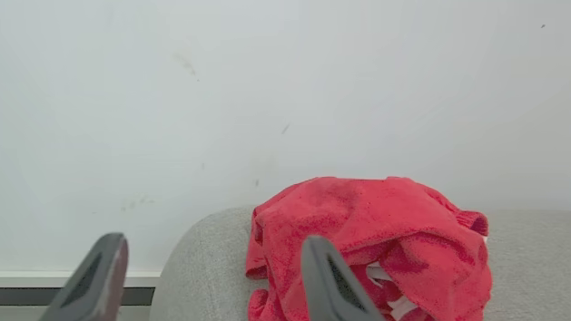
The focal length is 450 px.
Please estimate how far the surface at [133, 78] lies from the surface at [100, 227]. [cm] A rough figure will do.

24 cm

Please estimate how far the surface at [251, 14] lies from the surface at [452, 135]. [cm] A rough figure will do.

38 cm

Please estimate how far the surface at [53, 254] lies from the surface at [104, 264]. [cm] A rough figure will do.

67 cm

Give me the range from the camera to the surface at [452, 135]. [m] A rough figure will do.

0.77 m

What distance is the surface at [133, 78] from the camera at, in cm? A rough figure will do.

60 cm

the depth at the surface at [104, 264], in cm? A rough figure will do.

9 cm

